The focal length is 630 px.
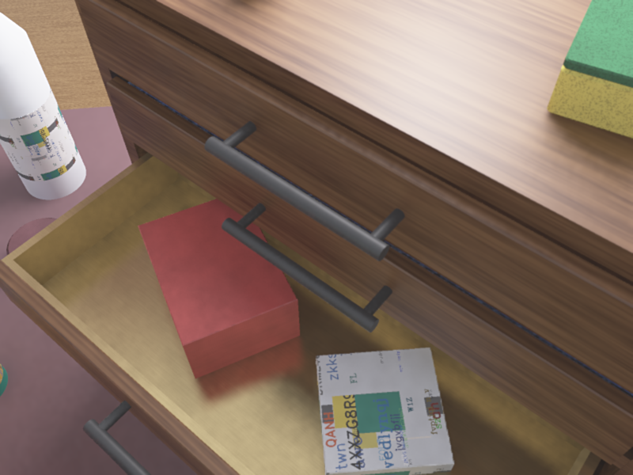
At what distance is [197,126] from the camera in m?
0.524

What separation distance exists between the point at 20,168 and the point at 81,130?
15.8 centimetres

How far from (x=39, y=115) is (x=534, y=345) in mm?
681

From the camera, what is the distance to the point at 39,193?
90.2 cm

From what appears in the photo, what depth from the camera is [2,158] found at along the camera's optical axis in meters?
0.963

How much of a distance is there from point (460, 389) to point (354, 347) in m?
0.096

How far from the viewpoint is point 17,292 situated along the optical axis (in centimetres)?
51.5

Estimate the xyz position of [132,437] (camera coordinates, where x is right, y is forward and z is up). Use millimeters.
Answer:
(-205, 700, -222)

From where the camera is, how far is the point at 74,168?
90.3cm

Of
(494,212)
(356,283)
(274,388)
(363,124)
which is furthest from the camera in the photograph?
(274,388)

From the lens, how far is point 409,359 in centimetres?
52.1

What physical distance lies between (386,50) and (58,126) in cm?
59.7

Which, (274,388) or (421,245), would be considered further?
(274,388)

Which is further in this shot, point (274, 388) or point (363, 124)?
point (274, 388)

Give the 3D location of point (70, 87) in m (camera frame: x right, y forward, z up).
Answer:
(-0.926, 2.372, 0.565)

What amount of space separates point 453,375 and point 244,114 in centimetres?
28.2

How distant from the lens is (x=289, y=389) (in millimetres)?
529

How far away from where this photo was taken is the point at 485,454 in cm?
49.4

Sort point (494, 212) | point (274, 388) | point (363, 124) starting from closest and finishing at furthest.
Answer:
point (494, 212) → point (363, 124) → point (274, 388)

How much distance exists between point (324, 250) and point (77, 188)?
0.580 meters

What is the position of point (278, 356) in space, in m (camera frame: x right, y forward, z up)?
(-0.033, 0.547, -0.104)

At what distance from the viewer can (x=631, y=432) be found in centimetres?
36.9
